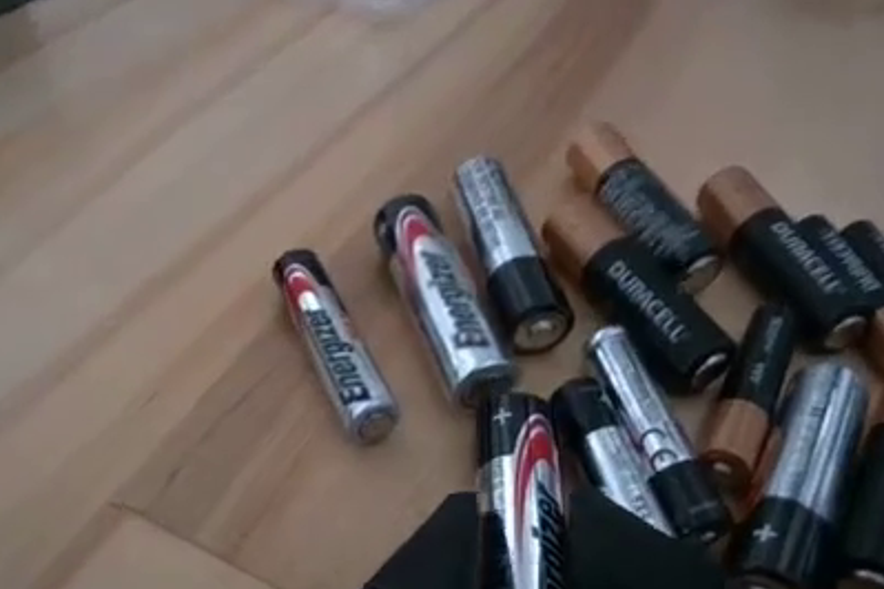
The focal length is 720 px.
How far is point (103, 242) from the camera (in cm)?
15.0
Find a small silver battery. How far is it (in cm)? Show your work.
Position in the image: (477, 370)
Edges: (412, 313), (472, 283)
Apparent size = √((472 − 412)² + (313 − 283)²) = 67 px
Physical size ≈ 1.2 cm
Distance = focal length × physical size / apparent size = 720 × 1.2 / 67 = 12.9 cm
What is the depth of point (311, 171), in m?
0.171
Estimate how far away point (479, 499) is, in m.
0.108
